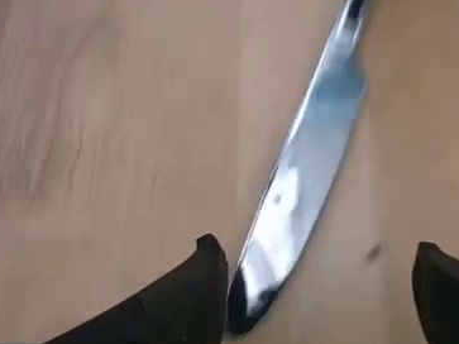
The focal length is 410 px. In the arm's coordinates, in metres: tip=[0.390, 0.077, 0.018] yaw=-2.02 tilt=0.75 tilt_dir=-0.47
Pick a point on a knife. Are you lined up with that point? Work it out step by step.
Knife: pixel (315, 146)
Where the gripper would land if lowered vertically: (321, 279)
Offset right in the image: about -0.001 m
Offset up in the image: about 0.047 m
Image right, in the arm's axes = (cos(yaw), sin(yaw)) = (cos(-2.02), sin(-2.02)) = (-0.434, -0.901)
Image up, in the arm's axes = (-sin(yaw), cos(yaw)) = (0.901, -0.434)
Move = offset right * image right + offset up * image up = -0.001 * (-0.434, -0.901) + 0.047 * (0.901, -0.434) = (0.043, -0.019) m
New position = tip + move = (0.390, 0.077) + (0.043, -0.019) = (0.433, 0.058) m
Length of the move = sqrt(0.043^2 + (-0.019)^2) = 0.047 m
Lined up (within 0.02 m)? 0.047 >= 0.02, so no
